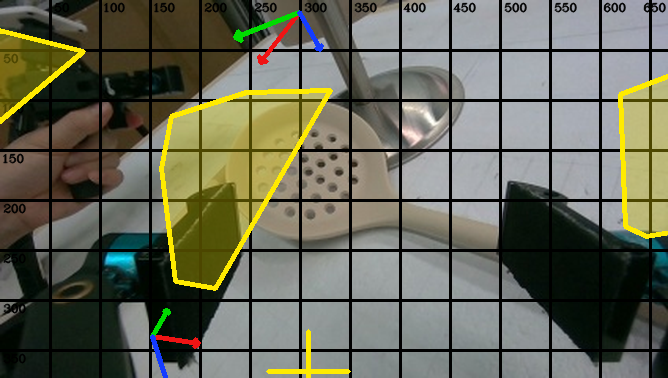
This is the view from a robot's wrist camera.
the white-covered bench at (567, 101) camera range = 0.20 meters
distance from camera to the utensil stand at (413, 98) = 0.26 meters
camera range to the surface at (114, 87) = 0.28 meters
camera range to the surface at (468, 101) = 0.24 meters
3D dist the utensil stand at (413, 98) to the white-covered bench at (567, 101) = 0.10 meters
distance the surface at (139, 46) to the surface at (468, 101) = 1.92 meters
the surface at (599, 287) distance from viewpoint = 0.07 meters
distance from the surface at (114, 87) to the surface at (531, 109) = 0.32 meters
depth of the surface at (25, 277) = 0.32 meters
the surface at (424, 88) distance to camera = 0.26 meters
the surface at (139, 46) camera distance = 1.70 meters
